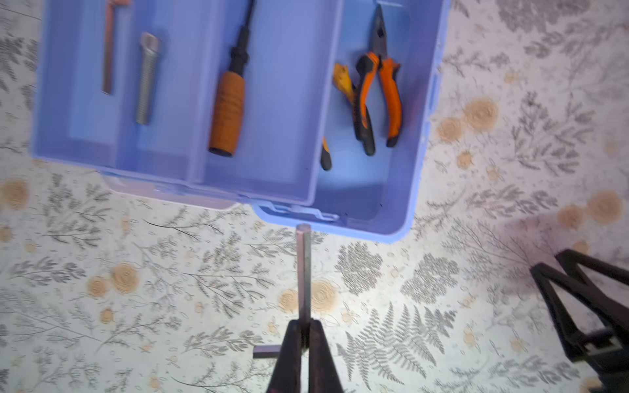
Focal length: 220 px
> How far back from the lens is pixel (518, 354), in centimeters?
That's 27.5 cm.
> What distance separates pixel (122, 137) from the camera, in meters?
0.166 m from the camera.
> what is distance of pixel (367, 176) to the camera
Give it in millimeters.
I'd say 273 mm.
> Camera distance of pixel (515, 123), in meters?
Pixel (515, 123) sits about 0.266 m away.
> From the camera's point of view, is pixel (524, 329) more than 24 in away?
No
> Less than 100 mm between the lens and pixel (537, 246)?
No
